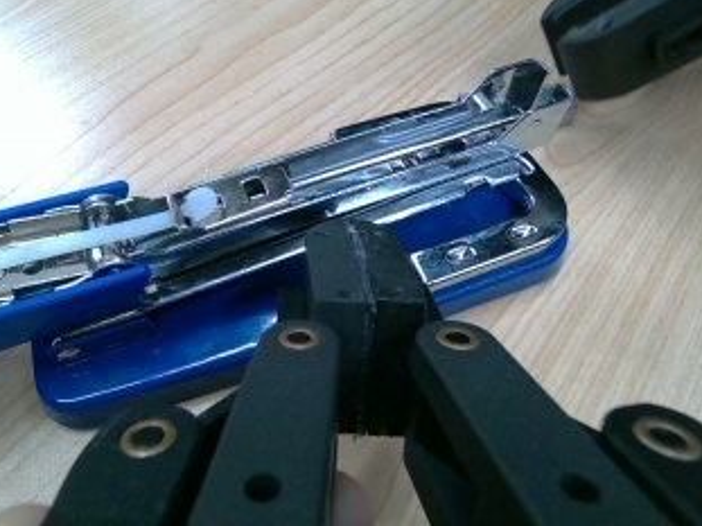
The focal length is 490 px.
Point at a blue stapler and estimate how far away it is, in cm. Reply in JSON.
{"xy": [107, 274], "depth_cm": 9.3}
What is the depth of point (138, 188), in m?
0.146
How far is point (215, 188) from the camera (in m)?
0.102
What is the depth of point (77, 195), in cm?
10.1
